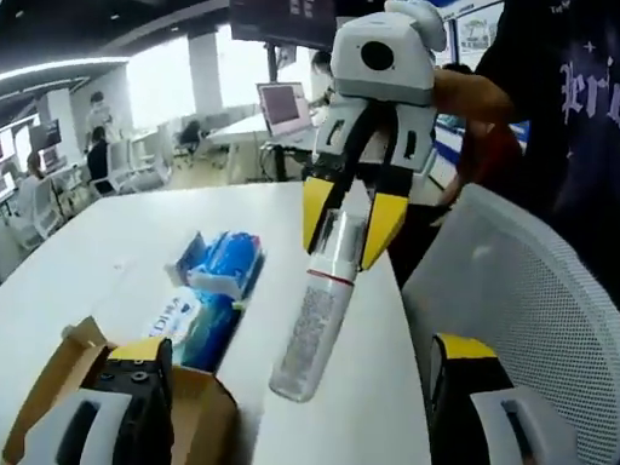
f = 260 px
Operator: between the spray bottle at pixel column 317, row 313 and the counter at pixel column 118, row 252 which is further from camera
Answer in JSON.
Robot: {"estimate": "counter"}
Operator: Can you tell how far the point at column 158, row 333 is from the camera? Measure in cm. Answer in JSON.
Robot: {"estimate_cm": 26.0}
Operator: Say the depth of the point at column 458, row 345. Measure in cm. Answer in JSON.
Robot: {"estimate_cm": 9.1}
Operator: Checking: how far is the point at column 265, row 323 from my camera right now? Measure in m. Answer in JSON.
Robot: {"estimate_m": 0.360}
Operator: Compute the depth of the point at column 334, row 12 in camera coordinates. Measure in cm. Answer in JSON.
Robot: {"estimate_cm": 90.3}
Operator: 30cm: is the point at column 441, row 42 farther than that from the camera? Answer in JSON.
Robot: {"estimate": false}
